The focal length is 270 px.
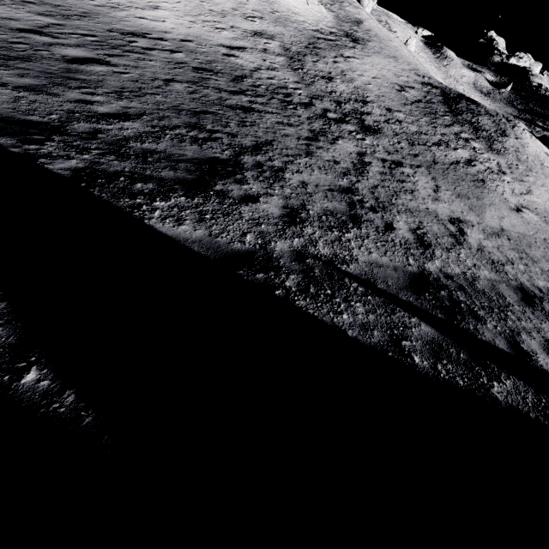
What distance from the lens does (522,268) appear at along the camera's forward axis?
9180mm

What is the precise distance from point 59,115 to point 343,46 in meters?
33.0

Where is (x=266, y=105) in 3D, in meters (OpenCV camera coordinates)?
(-0.39, -8.20, 13.29)

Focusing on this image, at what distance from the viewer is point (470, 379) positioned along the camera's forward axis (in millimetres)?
3695

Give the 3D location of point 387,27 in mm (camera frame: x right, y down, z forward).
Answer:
(30358, -66372, 73875)

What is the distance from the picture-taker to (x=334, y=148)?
460 inches

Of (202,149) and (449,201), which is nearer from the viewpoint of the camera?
(202,149)

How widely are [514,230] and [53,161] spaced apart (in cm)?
1648

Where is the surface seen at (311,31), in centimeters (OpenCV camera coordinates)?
(399, -2602, 2938)

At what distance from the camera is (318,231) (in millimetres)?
6160

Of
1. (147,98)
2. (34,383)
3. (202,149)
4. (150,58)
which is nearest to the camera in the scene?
(34,383)

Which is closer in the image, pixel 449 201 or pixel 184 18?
pixel 449 201

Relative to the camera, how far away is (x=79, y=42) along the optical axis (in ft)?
38.3

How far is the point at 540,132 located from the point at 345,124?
293 ft

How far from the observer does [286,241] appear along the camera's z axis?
5395 millimetres

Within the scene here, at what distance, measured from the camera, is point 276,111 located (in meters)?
13.1

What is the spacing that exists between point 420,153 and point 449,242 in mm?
10347

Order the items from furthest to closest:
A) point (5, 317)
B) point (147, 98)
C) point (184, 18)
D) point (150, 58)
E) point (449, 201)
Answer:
point (184, 18) → point (150, 58) → point (449, 201) → point (147, 98) → point (5, 317)

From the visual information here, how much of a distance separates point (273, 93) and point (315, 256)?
13.8 metres

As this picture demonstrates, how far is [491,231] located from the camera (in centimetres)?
1105

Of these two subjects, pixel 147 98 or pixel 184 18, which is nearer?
pixel 147 98

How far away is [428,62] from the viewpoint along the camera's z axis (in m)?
71.1

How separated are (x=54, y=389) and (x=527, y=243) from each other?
1584 centimetres
